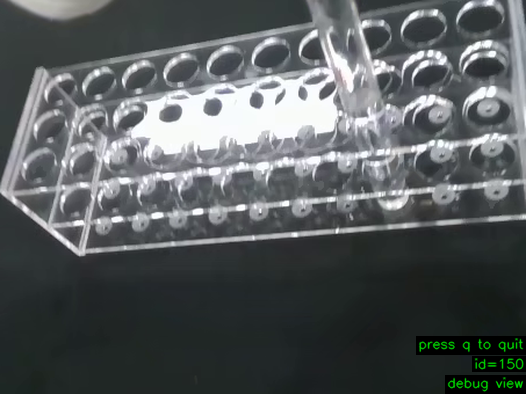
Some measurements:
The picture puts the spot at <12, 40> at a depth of 526 mm.
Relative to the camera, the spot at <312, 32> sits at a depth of 339 mm.
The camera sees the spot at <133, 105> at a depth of 357 mm.
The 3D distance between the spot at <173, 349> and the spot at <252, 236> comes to 71 mm.
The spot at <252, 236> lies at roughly 374 mm from the camera.
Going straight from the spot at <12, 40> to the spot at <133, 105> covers 219 mm.
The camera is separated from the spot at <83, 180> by 354 mm.
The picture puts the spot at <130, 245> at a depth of 394 mm.
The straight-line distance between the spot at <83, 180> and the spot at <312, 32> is 135 mm.
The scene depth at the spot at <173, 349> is 354 mm.
